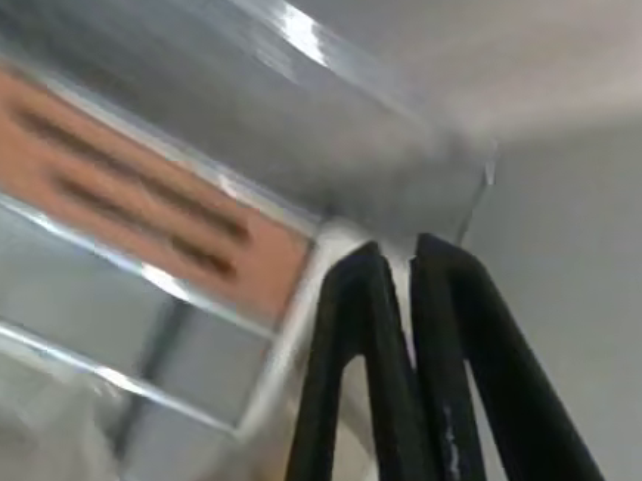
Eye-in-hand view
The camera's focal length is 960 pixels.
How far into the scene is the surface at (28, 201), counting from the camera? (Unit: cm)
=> 40.0
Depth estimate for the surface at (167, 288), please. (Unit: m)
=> 0.424
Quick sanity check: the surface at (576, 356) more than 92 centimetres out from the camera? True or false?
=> False
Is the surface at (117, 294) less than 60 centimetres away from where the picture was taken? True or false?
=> True
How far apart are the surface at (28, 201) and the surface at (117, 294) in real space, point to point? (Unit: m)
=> 0.055
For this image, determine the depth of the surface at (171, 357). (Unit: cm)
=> 43.1
